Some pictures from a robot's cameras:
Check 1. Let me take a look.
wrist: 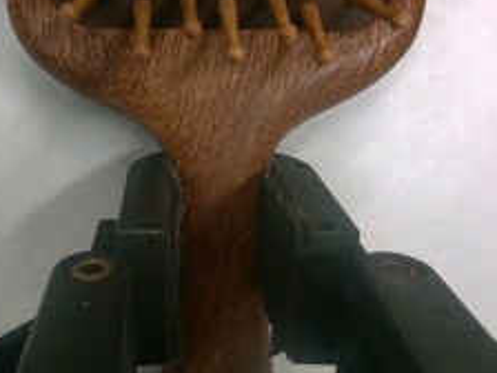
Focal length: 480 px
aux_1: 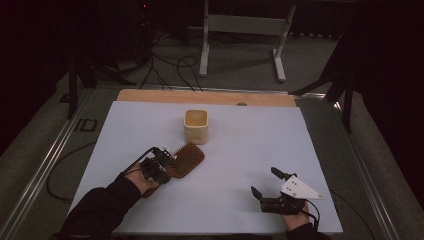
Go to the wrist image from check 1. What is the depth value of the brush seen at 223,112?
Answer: around 8 centimetres
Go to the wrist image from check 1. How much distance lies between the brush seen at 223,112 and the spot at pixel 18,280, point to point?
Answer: around 6 centimetres
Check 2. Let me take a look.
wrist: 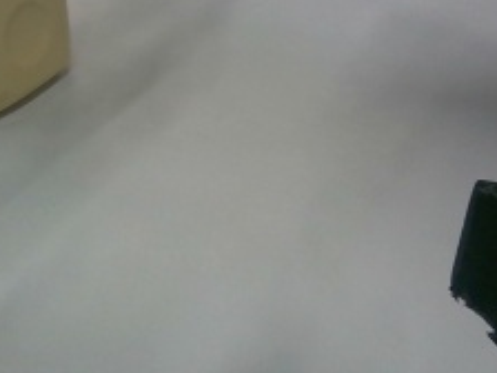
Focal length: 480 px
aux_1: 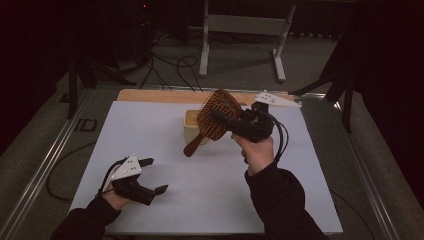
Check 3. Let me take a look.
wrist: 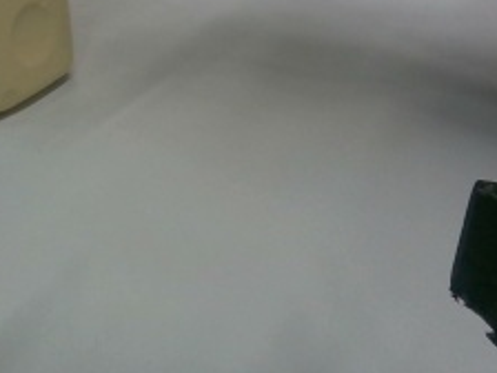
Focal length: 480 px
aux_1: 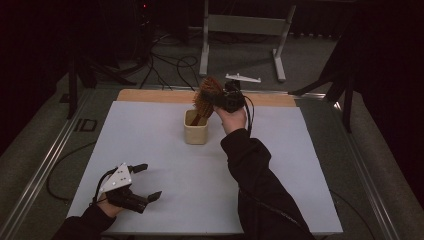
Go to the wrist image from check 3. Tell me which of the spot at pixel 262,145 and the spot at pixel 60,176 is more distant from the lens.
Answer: the spot at pixel 262,145
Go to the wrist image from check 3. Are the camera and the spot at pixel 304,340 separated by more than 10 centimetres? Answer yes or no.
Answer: yes
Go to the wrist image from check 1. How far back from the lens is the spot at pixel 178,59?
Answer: around 8 centimetres
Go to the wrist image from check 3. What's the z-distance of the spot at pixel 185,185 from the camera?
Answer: around 23 centimetres
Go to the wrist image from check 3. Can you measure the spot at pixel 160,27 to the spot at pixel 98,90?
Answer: around 10 centimetres
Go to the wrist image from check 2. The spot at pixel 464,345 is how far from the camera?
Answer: around 20 centimetres
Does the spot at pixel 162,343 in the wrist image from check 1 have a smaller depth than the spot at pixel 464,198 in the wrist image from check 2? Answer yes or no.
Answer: yes
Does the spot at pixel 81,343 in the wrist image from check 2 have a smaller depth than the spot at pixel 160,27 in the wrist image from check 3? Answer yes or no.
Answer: yes
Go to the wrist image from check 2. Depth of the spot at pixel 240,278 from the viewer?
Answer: around 20 centimetres
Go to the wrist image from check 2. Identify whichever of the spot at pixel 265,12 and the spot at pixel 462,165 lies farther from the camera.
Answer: the spot at pixel 265,12
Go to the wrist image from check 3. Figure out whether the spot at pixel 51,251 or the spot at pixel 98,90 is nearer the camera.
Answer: the spot at pixel 51,251
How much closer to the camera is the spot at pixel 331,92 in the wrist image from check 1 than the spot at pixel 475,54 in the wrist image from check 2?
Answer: 28 centimetres
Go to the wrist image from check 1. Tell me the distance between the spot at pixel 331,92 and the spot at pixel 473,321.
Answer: around 4 centimetres
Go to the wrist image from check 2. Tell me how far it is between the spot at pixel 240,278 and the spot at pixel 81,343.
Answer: around 7 centimetres
